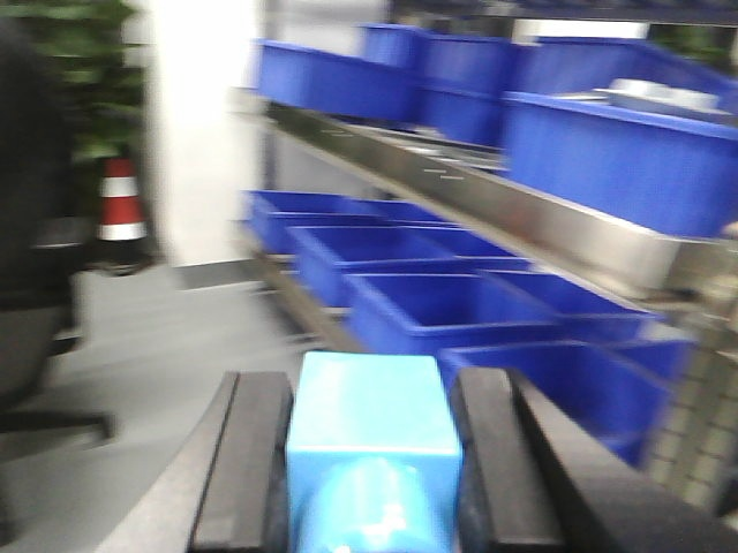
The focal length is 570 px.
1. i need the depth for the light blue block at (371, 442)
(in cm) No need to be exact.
9 cm
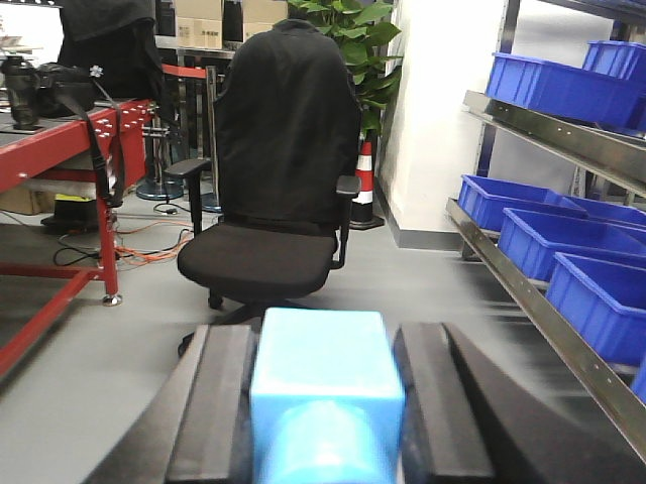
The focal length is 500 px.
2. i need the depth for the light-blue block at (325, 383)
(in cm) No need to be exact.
8 cm
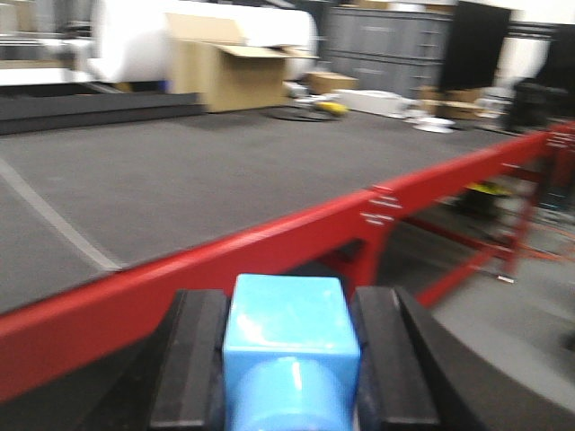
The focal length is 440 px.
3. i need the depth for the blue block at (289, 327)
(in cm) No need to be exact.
10 cm
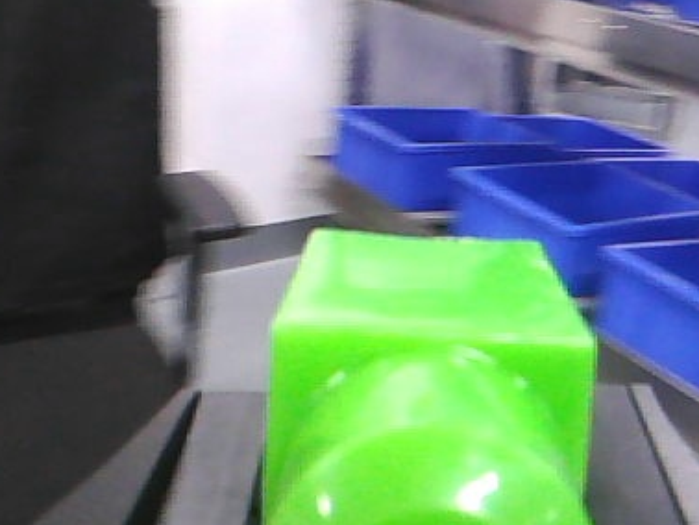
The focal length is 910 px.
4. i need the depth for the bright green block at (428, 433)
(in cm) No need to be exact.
8 cm
